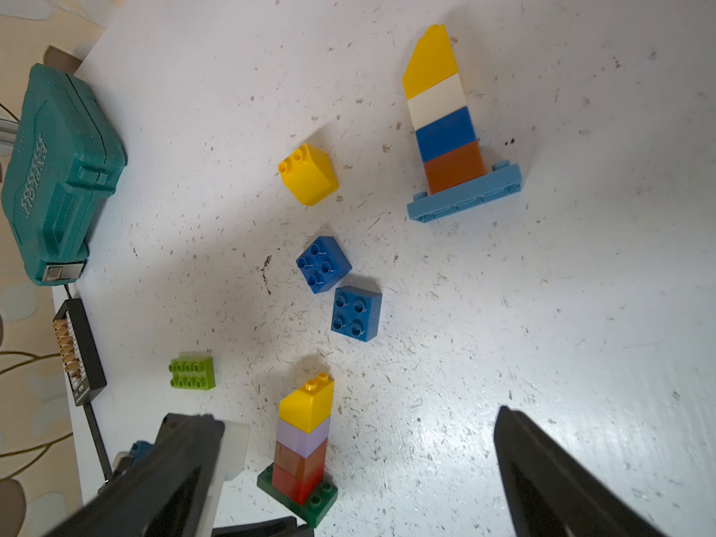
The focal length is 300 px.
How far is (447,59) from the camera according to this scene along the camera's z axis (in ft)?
0.574

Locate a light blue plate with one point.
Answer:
[509, 184]

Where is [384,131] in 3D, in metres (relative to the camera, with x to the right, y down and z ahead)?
(0.020, -0.098, 0.230)

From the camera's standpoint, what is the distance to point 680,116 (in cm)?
15.8

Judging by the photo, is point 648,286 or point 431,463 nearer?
point 648,286

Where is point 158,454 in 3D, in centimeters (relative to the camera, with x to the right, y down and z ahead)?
(-5.3, 4.5, 7.8)

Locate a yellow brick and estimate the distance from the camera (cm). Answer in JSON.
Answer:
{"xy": [308, 174], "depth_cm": 23.3}

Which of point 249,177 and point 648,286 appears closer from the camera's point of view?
point 648,286

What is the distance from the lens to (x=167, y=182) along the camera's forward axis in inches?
14.07

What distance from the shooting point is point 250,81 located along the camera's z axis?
0.291m

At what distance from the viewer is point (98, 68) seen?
1.407ft

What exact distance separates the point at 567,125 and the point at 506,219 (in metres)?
0.059

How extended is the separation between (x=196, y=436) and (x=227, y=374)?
247mm

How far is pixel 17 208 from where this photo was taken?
0.465 m

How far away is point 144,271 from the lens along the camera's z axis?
1.265 ft

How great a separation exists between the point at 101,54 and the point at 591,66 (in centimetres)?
59.8

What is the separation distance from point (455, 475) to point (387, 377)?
0.075 m

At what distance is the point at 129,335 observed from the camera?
404 millimetres

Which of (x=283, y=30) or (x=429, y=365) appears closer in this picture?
(x=429, y=365)
